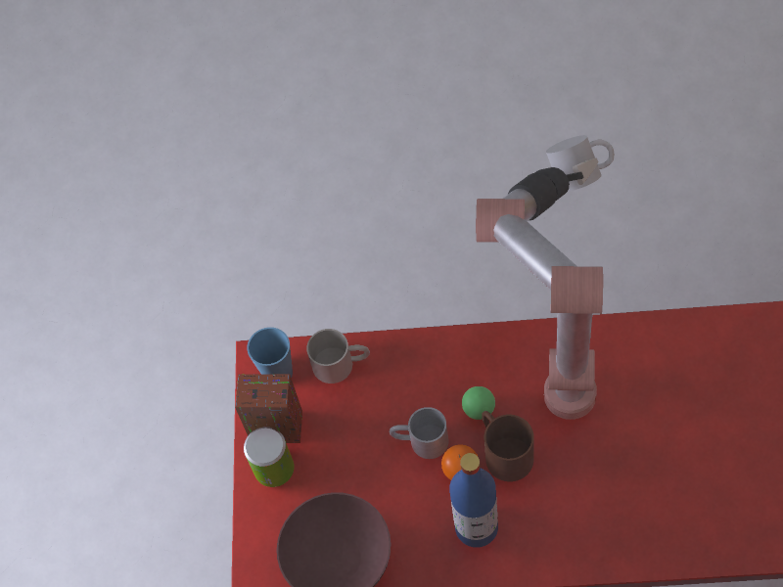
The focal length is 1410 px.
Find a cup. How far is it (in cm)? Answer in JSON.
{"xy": [270, 351], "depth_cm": 263.2}
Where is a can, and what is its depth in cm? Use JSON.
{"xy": [269, 457], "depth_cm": 245.1}
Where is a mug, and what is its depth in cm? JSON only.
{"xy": [508, 446], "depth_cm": 253.6}
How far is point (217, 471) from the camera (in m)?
3.447
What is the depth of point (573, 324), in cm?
222.6
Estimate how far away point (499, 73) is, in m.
3.958
